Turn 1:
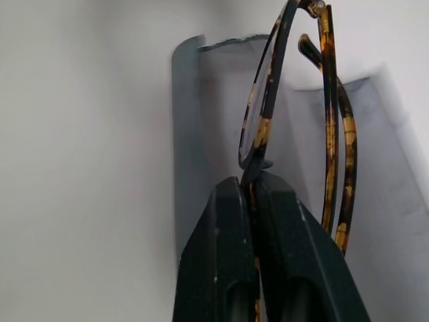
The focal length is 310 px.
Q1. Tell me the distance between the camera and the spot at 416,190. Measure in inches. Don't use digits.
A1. Seven inches

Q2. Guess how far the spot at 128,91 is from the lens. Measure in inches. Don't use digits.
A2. Seven inches

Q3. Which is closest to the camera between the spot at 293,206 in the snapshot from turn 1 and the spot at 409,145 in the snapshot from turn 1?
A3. The spot at 293,206 in the snapshot from turn 1

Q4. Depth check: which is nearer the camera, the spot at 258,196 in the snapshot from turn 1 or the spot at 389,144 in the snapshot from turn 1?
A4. The spot at 258,196 in the snapshot from turn 1

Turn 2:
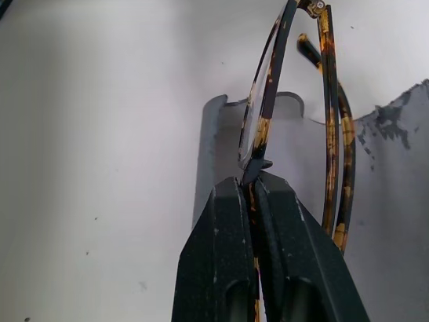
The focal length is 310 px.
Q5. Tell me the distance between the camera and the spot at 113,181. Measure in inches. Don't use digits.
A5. Eight inches

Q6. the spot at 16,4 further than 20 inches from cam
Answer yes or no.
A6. No

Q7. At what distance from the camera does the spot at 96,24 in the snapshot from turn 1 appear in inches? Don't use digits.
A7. Seven inches

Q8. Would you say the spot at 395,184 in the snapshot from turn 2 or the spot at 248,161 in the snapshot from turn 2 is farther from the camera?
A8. The spot at 395,184 in the snapshot from turn 2

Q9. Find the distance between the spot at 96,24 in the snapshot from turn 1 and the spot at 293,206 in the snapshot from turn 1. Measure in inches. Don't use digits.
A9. Seven inches

